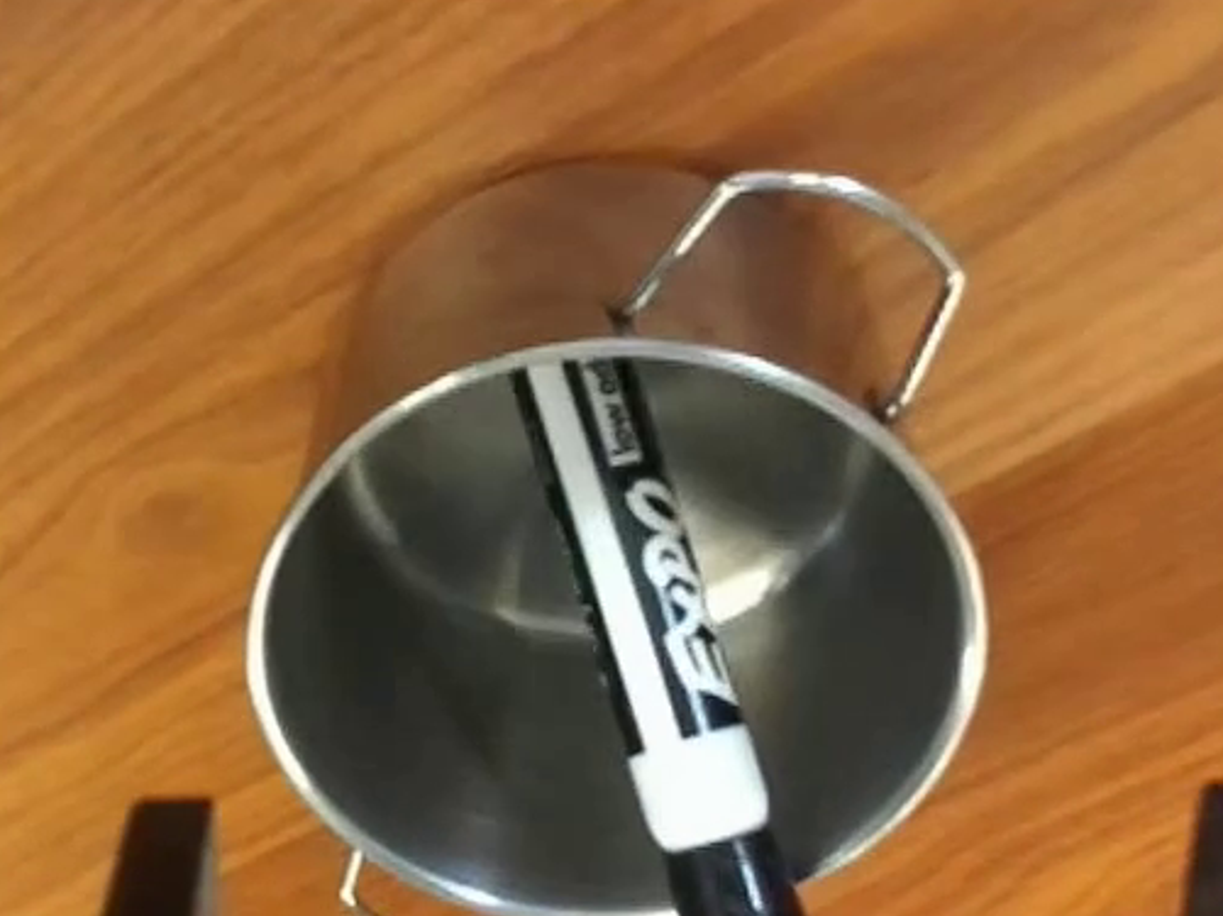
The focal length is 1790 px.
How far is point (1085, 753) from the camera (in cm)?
31.9
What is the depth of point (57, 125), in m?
0.27
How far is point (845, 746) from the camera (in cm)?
25.7
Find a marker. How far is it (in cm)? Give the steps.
Position in the image: (621, 516)
Opposite edges: (617, 716), (731, 681)
Span in pixels = √((731 - 617)² + (716 - 681)²) = 119 px
True span ≈ 1.6 cm
Distance = focal length · true span / span in pixels = 1790 · 1.6 / 119 = 24.1 cm
